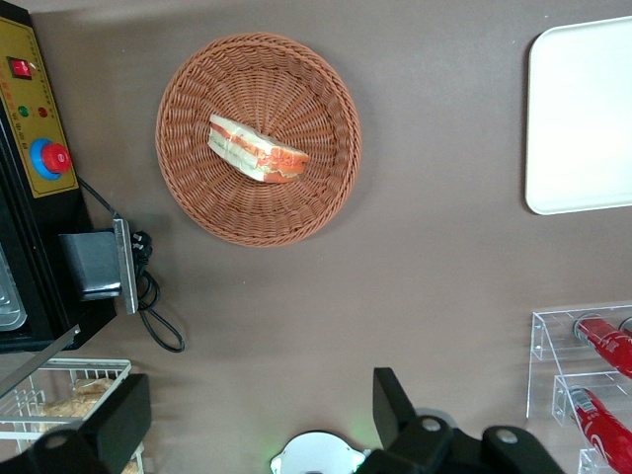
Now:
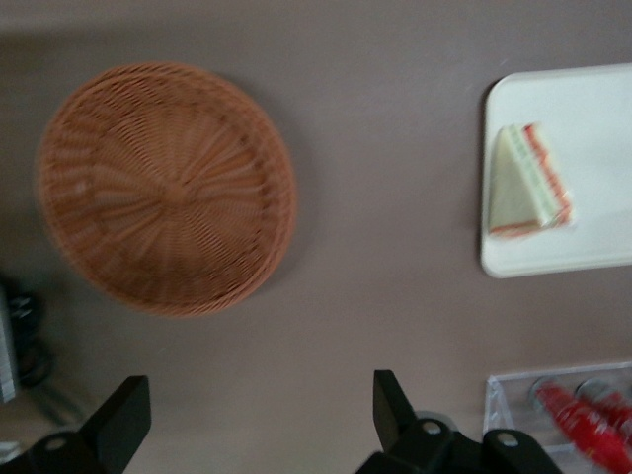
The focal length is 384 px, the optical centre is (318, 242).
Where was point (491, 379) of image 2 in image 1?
[535, 313]
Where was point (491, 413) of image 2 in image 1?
[534, 346]
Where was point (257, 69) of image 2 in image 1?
[327, 36]
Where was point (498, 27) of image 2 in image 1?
out of view
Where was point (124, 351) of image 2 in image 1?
[215, 282]
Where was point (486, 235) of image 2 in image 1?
[529, 175]
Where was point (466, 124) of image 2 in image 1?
[511, 76]
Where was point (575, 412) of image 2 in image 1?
[614, 340]
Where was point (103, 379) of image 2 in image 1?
[197, 307]
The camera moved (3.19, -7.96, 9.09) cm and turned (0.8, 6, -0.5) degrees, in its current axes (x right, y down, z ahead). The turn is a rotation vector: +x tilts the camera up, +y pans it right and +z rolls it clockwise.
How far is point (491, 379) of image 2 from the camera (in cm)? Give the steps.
In image 1: (535, 313)
Lens distortion: small
Corrected for the turn = (535, 313) rotated by (-0.8, -6, 0.5) degrees = (485, 316)
Shift in y = 316 - 379 = -63 px
Pixels from centre = 316 - 242 = 74 px
Depth = (focal length * move down - pixels from centre * move ahead) / shift = (384 * (-7.96) - 74 * 9.09) / (-63) = (-3056.64 - 672.66) / (-63) = -3729.3 / (-63) = 59.2 cm
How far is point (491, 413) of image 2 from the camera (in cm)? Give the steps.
In image 1: (534, 346)
Lens distortion: small
Corrected for the turn = (534, 346) rotated by (-0.8, -6, 0.5) degrees = (484, 348)
Shift in y = 348 - 413 = -65 px
Pixels from centre = 348 - 242 = 106 px
Depth = (focal length * move down - pixels from centre * move ahead) / shift = (384 * (-7.96) - 106 * 9.09) / (-65) = (-3056.64 - 963.54) / (-65) = -4020.18 / (-65) = 61.8 cm
